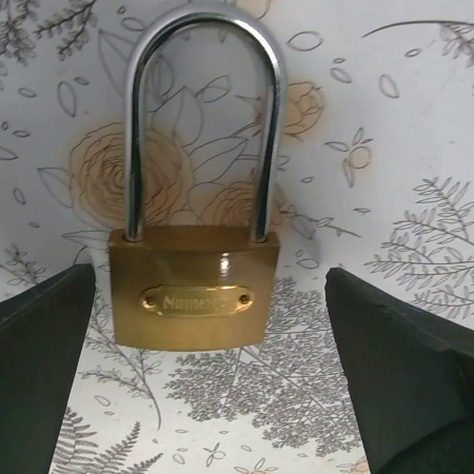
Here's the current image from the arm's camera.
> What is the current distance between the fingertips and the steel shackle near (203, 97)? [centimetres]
6.2
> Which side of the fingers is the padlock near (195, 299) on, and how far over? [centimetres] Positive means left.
+0.4
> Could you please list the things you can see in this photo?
A padlock, a floral-patterned surface, two dark gripper fingers
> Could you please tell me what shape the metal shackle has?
A long upside-down U
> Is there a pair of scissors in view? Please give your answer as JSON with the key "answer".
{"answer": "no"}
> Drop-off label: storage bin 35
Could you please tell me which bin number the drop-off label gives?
Bin 35
